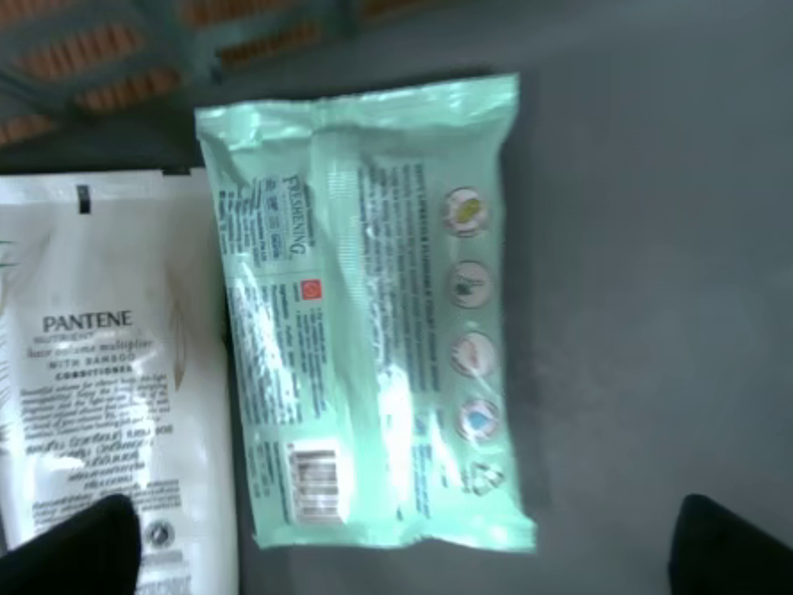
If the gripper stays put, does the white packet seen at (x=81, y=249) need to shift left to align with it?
no
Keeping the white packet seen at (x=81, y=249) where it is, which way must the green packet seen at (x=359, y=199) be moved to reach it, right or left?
left
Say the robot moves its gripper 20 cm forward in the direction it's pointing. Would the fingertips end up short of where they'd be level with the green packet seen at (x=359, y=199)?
no
